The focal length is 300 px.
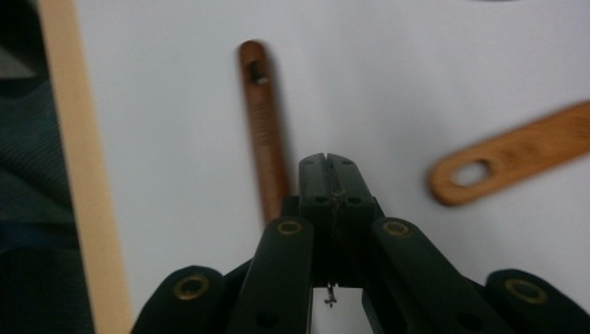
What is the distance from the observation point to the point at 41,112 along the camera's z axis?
23.7cm

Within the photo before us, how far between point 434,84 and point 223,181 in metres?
0.126

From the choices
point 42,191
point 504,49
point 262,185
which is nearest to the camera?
point 262,185

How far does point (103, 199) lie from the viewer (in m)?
0.160

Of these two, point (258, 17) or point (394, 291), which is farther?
point (258, 17)

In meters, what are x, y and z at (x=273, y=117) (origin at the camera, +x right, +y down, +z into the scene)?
(-0.010, -0.024, 0.150)

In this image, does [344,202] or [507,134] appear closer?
[344,202]

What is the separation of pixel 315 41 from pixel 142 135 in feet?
0.363

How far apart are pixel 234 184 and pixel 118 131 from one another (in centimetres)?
7.3

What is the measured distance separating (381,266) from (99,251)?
0.150m

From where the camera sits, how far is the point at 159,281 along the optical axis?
0.150 meters

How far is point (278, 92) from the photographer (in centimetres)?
16.8

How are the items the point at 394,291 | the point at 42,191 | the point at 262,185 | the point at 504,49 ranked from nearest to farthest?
the point at 394,291, the point at 262,185, the point at 504,49, the point at 42,191

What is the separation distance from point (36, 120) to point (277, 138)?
0.698 ft

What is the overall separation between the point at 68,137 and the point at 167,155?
0.060 metres

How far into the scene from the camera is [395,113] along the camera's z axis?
0.532 ft

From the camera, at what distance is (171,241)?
0.153 m

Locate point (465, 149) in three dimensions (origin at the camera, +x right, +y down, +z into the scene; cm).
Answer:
(8.5, -0.8, 14.9)

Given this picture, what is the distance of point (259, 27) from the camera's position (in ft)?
0.582

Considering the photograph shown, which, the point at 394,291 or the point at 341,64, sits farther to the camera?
the point at 341,64

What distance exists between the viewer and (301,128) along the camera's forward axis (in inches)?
6.41

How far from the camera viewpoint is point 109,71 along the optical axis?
0.176 metres

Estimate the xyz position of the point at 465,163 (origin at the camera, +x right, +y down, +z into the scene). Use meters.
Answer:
(0.084, -0.001, 0.148)
